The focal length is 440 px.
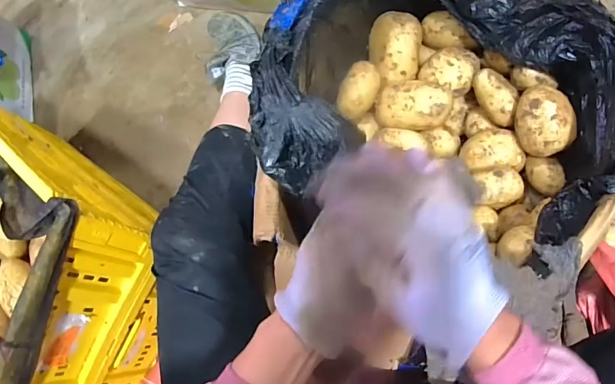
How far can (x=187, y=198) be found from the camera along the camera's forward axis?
1.927ft

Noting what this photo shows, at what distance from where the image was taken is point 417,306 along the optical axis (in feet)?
0.875

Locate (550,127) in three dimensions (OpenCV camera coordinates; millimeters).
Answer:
(329, -98, 536)

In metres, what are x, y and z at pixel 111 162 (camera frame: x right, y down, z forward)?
(-0.469, -0.081, 0.984)

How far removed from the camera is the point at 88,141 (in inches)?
40.23

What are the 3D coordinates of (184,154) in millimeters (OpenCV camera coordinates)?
(-279, -90, 972)

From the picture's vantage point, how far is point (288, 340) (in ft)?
1.038

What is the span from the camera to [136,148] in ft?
3.215

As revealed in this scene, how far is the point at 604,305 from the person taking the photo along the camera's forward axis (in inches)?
23.97

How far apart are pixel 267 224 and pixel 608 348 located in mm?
371

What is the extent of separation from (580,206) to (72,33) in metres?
1.383

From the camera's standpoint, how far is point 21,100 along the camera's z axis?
3.473ft

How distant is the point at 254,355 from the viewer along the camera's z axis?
318 mm

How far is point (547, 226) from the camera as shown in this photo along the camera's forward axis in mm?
452
